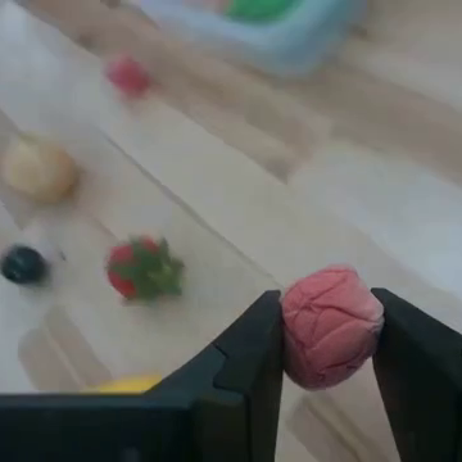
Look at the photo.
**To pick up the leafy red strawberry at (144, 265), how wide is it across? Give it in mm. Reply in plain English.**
The leafy red strawberry at (144, 265) is approximately 37mm in width.

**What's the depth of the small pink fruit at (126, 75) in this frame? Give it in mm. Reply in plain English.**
The distance from the camera to the small pink fruit at (126, 75) is 292mm.

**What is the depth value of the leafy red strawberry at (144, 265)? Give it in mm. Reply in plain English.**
Along the camera's viewing axis, the leafy red strawberry at (144, 265) is 208mm out.

